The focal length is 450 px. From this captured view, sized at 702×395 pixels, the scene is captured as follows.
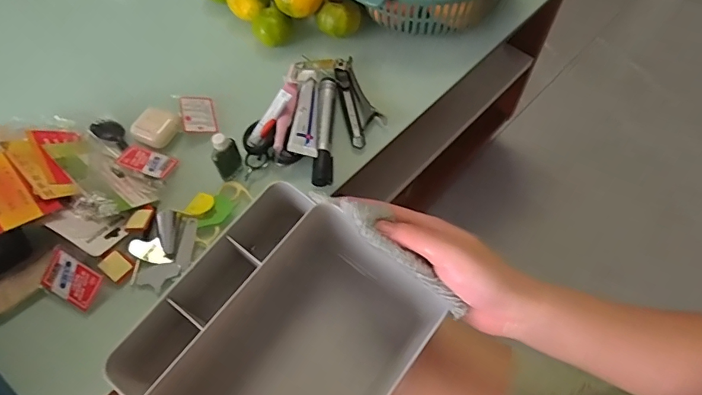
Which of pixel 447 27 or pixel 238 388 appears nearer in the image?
pixel 238 388

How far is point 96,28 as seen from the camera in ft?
2.250

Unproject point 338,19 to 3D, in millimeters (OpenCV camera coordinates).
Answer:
(-14, -206, 526)

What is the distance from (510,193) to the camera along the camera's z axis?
3.239ft

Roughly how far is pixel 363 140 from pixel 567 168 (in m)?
0.662

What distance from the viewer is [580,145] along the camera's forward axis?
96.6 centimetres

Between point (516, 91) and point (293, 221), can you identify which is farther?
point (516, 91)

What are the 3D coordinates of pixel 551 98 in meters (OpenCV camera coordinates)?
(0.425, -0.210, 0.961)

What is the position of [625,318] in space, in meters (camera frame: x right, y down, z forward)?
(0.194, 0.085, 0.320)

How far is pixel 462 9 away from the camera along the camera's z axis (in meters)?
0.508

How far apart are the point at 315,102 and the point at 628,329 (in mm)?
342

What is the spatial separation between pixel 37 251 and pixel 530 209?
88.9 centimetres

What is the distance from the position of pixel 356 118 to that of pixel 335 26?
0.401 ft

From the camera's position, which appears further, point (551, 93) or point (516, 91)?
point (551, 93)

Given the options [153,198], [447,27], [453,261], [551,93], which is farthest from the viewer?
[551,93]

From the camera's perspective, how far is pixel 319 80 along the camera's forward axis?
504 mm

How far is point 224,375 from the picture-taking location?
14.24 inches

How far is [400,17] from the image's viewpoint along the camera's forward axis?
1.709 feet

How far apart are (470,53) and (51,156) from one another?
0.473 meters

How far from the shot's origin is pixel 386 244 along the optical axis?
0.303 m

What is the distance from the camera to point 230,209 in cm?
44.0

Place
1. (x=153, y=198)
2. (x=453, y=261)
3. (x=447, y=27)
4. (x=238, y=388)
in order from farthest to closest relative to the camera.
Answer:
(x=447, y=27) > (x=153, y=198) > (x=238, y=388) > (x=453, y=261)

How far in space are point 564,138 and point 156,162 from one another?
82.7cm
